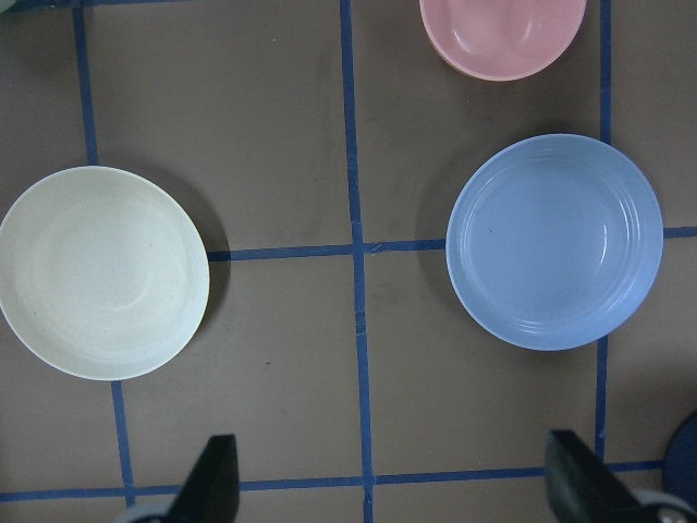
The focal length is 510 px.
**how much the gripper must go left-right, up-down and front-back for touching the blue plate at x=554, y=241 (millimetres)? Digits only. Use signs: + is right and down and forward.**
+181, -45, +334

